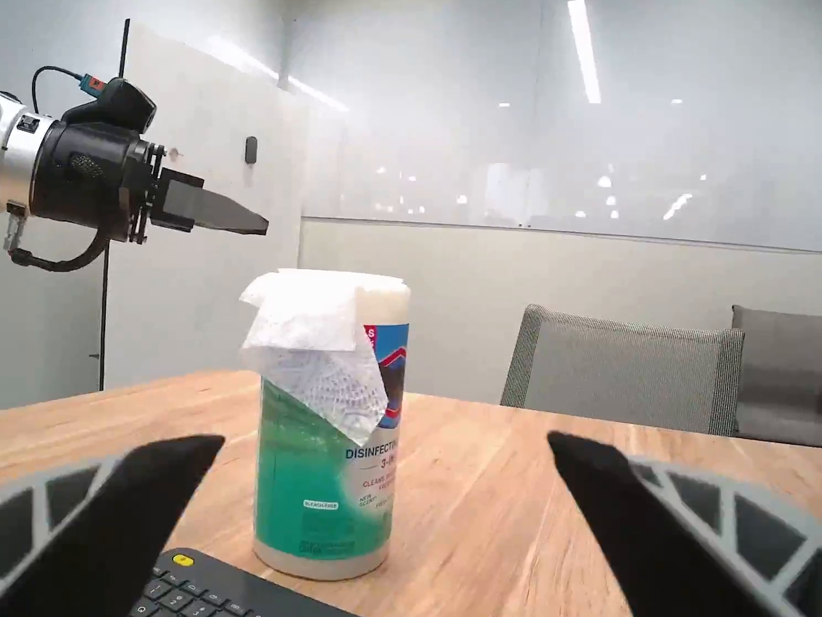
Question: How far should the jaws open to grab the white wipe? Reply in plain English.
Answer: Width-wise, the white wipe comes in at 7.5 cm.

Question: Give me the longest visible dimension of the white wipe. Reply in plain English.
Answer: The estimated length of the white wipe is 10.5 cm.

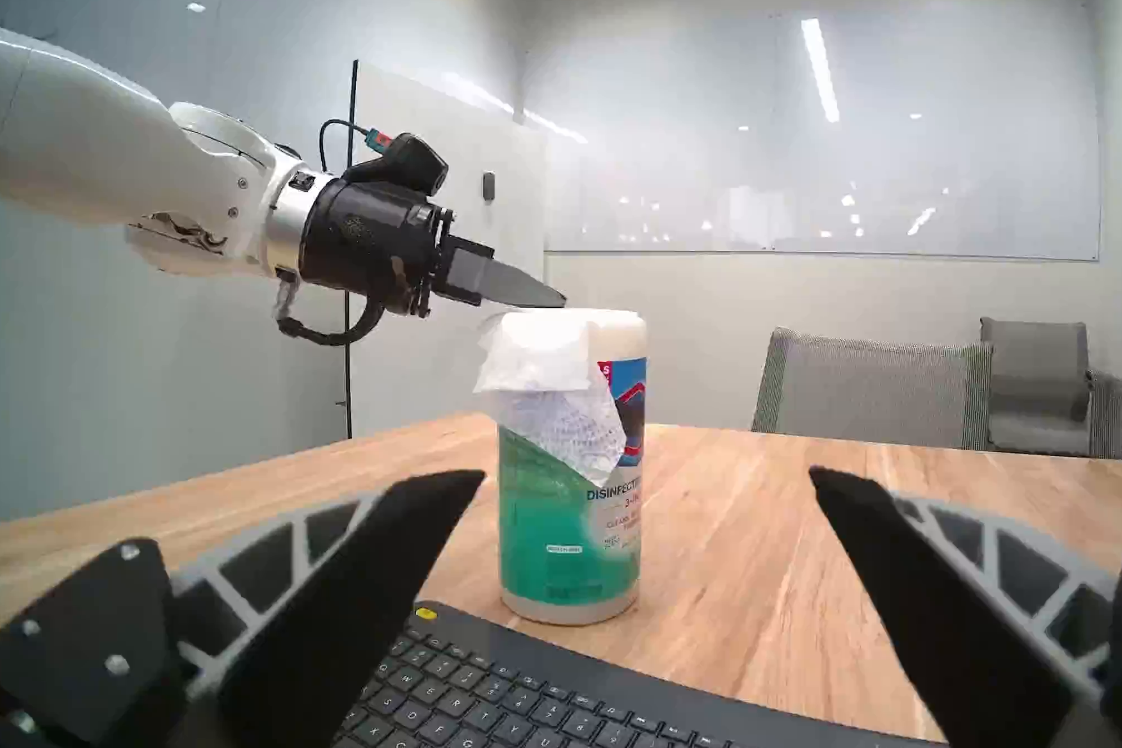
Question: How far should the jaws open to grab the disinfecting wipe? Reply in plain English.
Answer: Width-wise, the disinfecting wipe comes in at 9.7 cm.

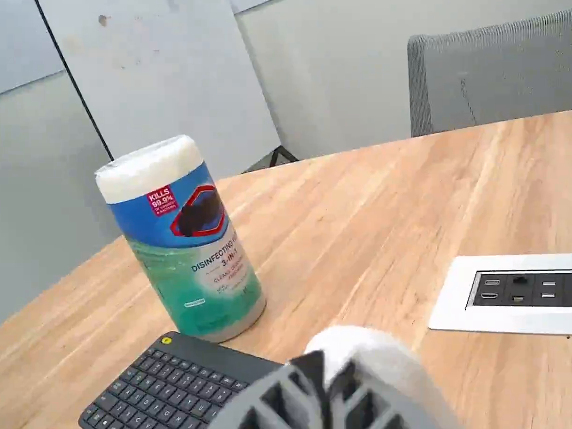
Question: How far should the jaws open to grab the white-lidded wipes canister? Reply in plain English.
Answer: Width-wise, the white-lidded wipes canister comes in at 10.1 cm.

